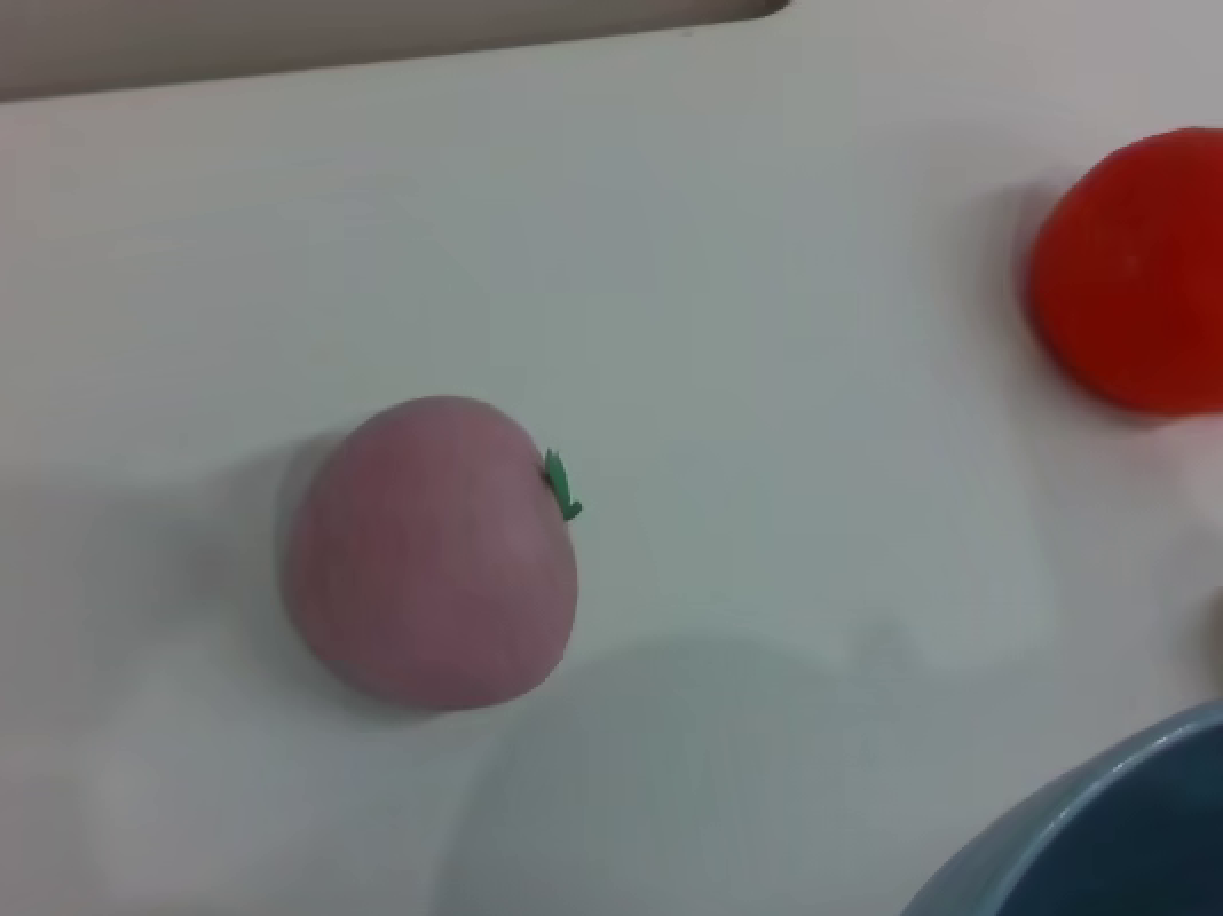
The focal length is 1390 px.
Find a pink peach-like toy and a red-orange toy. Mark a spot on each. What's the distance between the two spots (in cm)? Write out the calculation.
Pink peach-like toy: at (431, 550), depth ≈ 25.5 cm
Red-orange toy: at (1137, 271), depth ≈ 38.0 cm
Offset in the image plane ≈ 20.1 cm
Depth offset = 38.0 - 25.5 = 12.5 cm
Total distance = √(offset in the image plane² + depth offset²) = √(20.1² + 12.5²) = 23.7 cm
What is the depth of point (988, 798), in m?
0.334
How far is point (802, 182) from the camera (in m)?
0.401
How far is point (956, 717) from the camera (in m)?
0.340
